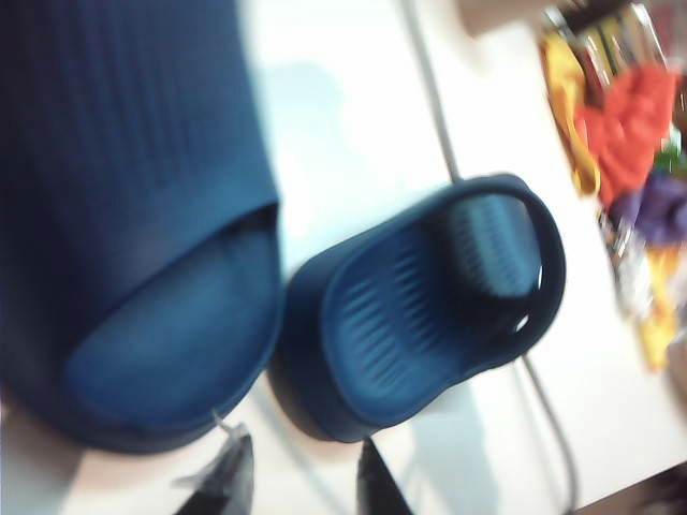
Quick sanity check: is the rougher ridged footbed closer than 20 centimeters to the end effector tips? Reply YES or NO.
YES

